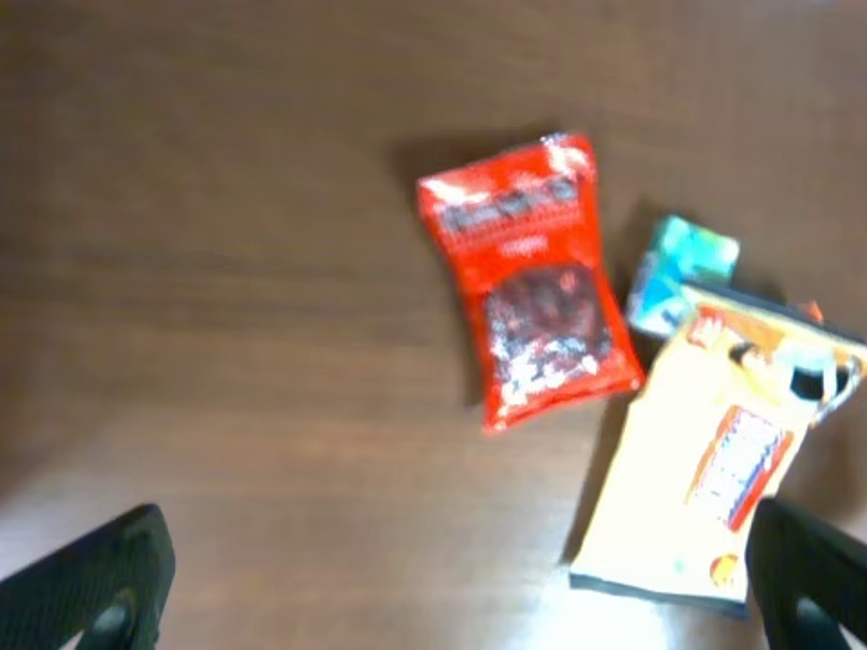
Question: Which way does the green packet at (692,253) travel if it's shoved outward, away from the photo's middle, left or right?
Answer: right

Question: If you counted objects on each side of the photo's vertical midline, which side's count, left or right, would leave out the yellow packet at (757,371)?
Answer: left

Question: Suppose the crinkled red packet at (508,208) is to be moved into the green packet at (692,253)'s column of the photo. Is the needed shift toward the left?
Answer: no

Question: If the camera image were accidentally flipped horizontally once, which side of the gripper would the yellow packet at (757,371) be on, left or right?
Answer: left

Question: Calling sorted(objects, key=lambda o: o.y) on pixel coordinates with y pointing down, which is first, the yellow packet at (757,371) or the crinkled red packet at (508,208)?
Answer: the crinkled red packet

